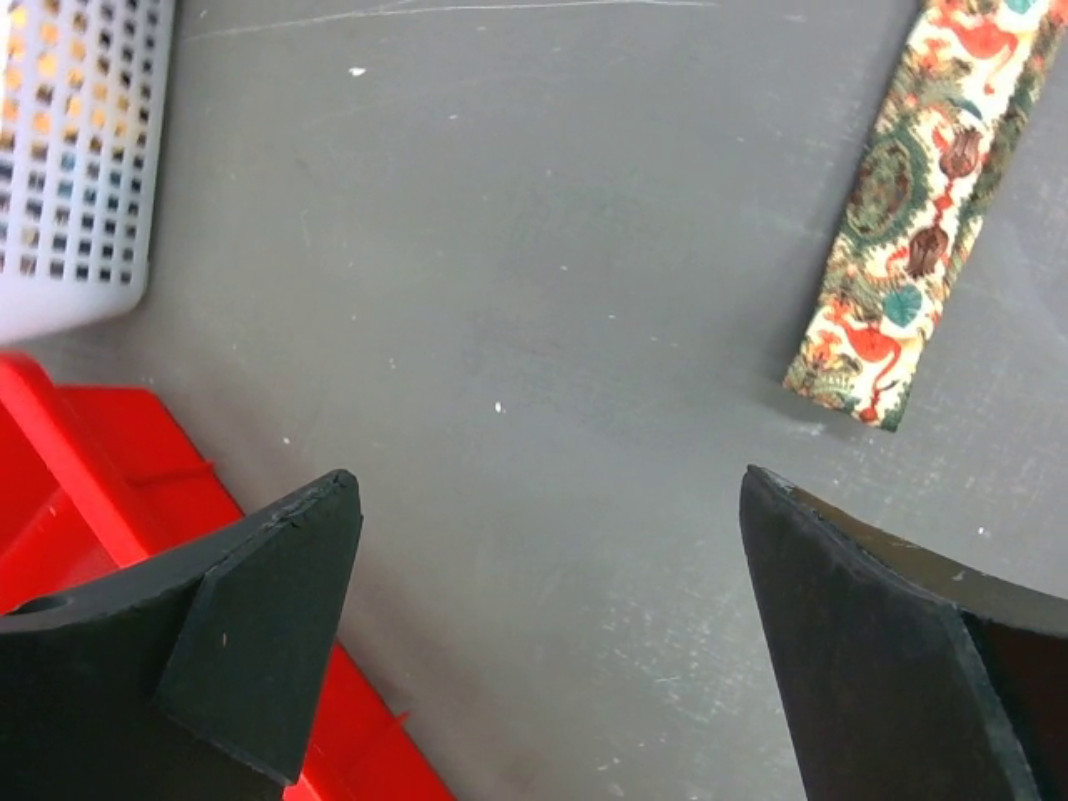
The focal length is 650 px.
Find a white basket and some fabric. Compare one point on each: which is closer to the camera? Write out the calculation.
White basket: at (84, 84), depth ≈ 25.6 cm
Fabric: at (965, 87), depth ≈ 21.4 cm
Depths: 21.4 < 25.6
Closer to the camera: fabric
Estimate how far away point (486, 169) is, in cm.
27.1
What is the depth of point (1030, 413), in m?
0.222
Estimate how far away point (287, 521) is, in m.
0.112
